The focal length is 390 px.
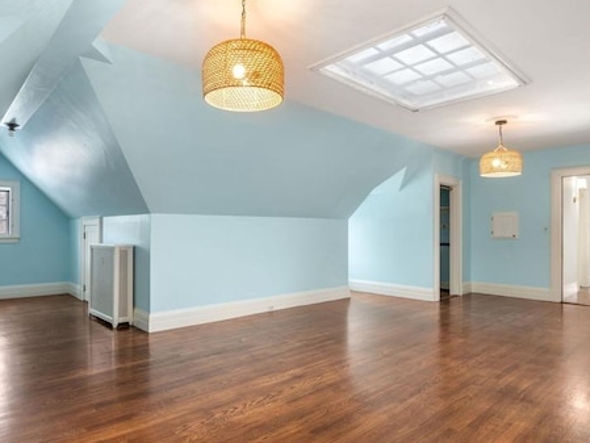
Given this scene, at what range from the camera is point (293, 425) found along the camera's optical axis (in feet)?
7.71

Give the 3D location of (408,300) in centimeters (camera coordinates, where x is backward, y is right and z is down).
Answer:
(-671, 182, 129)

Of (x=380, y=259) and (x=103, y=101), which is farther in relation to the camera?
(x=380, y=259)

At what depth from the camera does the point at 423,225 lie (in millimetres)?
6799

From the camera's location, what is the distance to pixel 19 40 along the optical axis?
205 cm

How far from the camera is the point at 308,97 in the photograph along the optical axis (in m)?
3.99

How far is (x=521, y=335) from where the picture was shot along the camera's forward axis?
464 centimetres

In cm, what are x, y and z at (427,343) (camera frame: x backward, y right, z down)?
(-422, 134, 126)

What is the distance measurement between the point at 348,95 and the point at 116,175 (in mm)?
2582

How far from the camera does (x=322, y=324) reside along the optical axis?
496cm

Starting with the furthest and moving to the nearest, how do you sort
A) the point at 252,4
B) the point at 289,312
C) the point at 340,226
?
1. the point at 340,226
2. the point at 289,312
3. the point at 252,4

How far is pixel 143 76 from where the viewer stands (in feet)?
10.1

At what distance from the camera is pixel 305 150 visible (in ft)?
15.7

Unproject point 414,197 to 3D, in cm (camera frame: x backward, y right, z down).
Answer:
(-692, 198, -40)

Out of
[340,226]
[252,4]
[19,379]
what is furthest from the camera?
[340,226]

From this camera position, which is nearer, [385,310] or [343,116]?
[343,116]

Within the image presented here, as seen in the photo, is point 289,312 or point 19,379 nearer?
point 19,379

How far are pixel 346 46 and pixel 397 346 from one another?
2847mm

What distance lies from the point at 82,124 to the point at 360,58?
8.61 ft

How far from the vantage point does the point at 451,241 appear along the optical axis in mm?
7486

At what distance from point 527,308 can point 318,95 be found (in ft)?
15.4

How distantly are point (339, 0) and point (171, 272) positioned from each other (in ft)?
11.1

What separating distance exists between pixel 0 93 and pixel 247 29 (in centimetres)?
208
